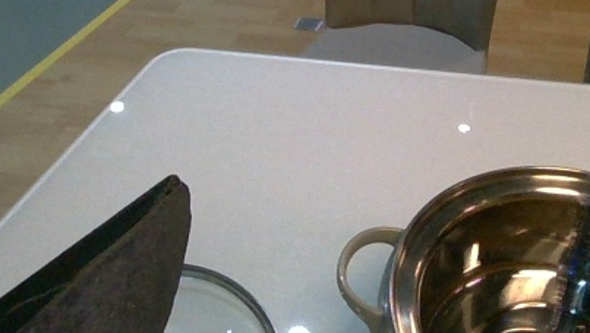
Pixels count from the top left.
Query: I need the offset from my fingertips to the pot near (x=482, y=319) along my own left/right, up/down and forward/back axes. Measure in cm.
Result: right 6.9; down 29.2; forward 20.2
